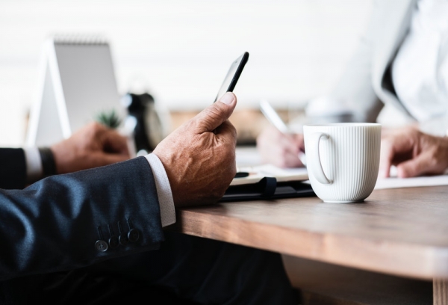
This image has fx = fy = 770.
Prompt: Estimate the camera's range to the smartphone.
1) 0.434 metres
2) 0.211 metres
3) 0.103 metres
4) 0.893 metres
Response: 4

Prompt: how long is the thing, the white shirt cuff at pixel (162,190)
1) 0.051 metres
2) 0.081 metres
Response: 2

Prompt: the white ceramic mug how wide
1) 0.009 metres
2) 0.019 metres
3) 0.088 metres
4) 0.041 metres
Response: 3

